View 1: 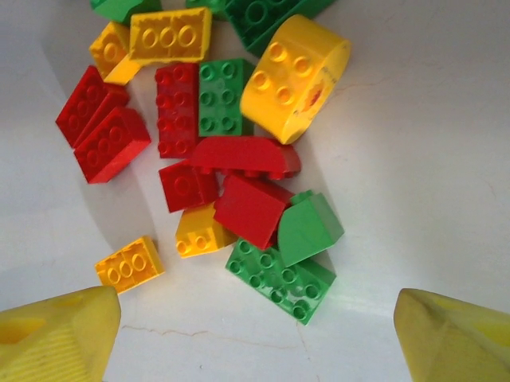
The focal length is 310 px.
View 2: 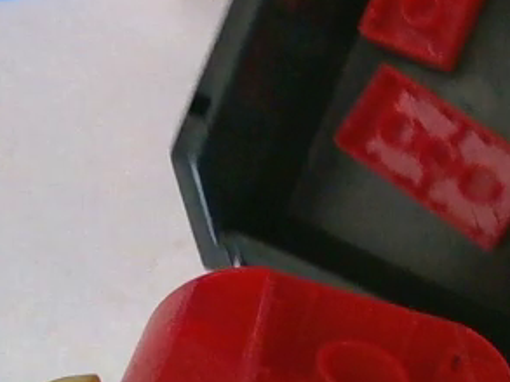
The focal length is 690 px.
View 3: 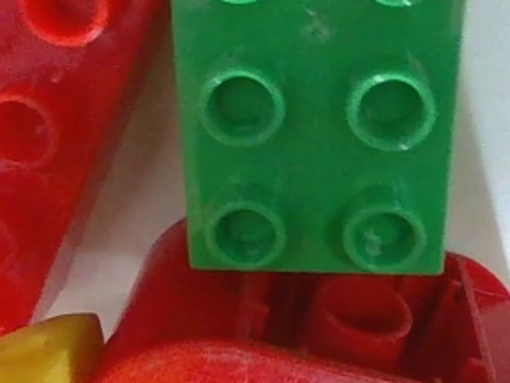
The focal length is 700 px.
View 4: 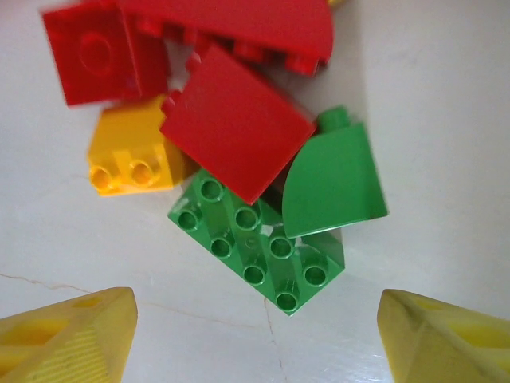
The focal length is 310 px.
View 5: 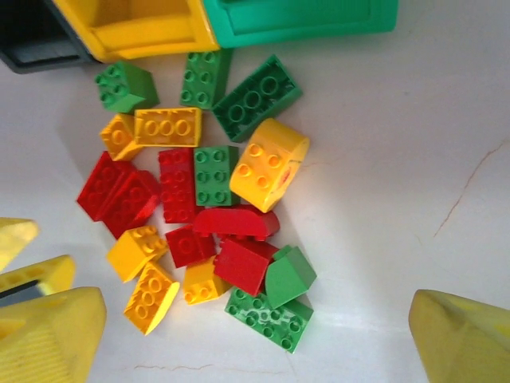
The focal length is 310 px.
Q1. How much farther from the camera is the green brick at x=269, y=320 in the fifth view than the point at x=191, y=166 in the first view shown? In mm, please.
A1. 32 mm.

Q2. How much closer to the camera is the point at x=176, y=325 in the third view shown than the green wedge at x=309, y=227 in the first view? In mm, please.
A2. 88 mm.

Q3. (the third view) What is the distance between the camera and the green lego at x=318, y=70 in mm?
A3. ~73 mm.

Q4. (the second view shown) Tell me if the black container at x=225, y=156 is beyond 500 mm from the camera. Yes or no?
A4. No.

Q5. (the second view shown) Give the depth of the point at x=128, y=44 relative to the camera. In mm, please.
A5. ~302 mm.

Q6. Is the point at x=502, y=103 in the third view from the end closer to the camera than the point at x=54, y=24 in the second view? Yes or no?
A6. Yes.

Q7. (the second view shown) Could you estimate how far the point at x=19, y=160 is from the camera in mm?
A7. ~324 mm.

